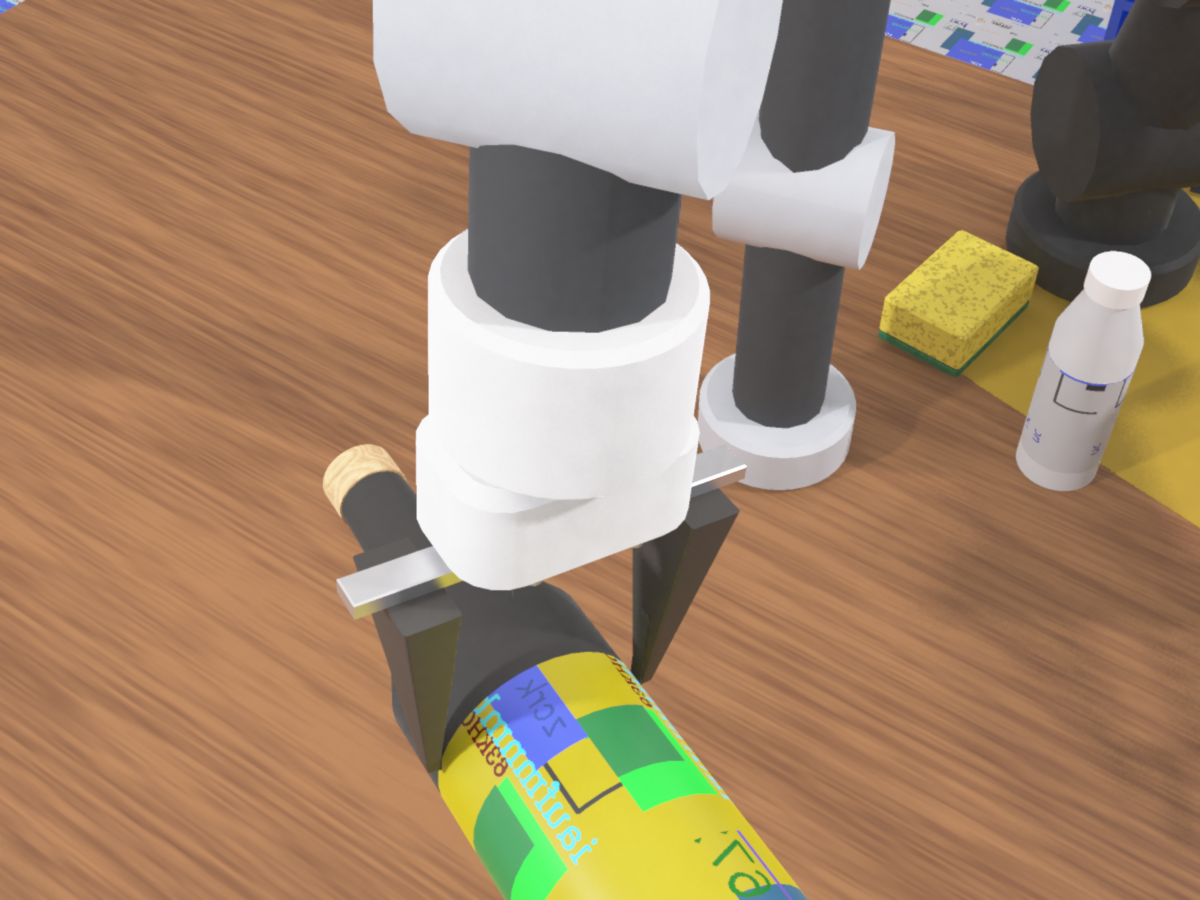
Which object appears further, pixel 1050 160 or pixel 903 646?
pixel 1050 160

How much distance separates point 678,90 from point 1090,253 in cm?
69.2

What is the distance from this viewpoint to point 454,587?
0.504m

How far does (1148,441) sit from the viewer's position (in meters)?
0.861

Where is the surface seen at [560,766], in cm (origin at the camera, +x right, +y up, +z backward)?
(-1.2, -9.6, -44.5)

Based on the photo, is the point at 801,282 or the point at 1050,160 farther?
the point at 1050,160

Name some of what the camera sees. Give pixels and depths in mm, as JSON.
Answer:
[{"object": "sponge", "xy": [957, 302], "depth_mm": 893}]

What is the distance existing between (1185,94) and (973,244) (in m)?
0.156

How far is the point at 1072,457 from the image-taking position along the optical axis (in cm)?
81.4

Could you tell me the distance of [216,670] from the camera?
2.472 ft

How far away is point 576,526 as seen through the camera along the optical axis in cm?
40.0

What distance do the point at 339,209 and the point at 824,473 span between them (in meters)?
0.400

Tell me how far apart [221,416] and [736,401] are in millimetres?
309

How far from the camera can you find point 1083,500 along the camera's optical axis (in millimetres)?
831

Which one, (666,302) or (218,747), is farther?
(218,747)

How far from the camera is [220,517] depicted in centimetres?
82.4

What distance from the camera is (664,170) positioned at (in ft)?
1.035

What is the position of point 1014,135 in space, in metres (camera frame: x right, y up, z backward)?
(0.304, 0.230, -1.070)
